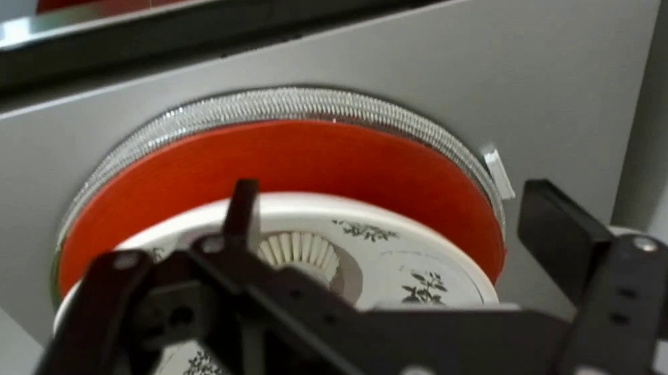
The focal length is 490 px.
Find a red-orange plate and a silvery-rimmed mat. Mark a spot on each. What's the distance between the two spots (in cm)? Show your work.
Red-orange plate: pixel (313, 157), depth ≈ 33.9 cm
Silvery-rimmed mat: pixel (300, 101), depth ≈ 32.3 cm
Offset across the image ≈ 3.9 cm
Depth offset = 33.9 - 32.3 = 1.6 cm
Total distance = sqrt(offset across the image^2 + depth offset^2) = sqrt(3.9^2 + 1.6^2) = 4.2 cm
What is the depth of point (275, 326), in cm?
8.8
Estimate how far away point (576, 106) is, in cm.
35.4
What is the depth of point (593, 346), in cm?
7.5
